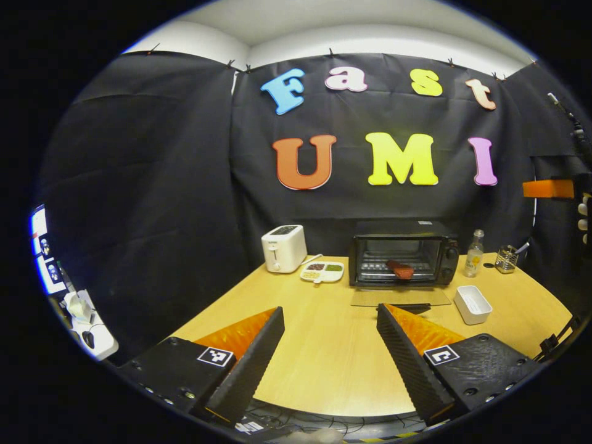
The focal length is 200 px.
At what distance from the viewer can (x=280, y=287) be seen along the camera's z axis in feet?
2.029

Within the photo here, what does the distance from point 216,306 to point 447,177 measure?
42.27 inches

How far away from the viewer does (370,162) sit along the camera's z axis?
0.795 meters

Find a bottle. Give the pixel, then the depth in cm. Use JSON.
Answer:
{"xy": [474, 253], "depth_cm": 42.5}

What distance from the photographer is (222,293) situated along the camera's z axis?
0.926 meters

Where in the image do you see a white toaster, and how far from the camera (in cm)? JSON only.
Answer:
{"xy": [283, 248], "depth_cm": 69.5}

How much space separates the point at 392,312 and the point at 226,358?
0.366 feet

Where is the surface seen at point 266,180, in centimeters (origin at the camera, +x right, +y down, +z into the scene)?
(-14.6, -22.6, 92.8)

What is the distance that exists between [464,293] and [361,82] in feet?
3.730

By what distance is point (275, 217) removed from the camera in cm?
95.0

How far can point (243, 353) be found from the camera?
78mm

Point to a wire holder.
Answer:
(505, 259)

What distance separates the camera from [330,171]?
33.60 inches

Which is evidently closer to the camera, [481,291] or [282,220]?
[481,291]

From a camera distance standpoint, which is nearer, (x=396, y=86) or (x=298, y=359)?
(x=298, y=359)

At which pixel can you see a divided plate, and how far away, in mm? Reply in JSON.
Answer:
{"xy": [323, 272], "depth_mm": 671}

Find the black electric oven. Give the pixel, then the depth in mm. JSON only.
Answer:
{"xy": [402, 229], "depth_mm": 528}

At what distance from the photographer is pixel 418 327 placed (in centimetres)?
8.6

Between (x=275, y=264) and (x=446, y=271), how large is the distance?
0.576m

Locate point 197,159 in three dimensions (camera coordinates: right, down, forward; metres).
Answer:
(-0.458, -0.316, 0.775)

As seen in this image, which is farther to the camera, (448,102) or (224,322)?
(448,102)

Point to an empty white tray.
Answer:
(473,304)

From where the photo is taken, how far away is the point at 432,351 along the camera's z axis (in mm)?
54
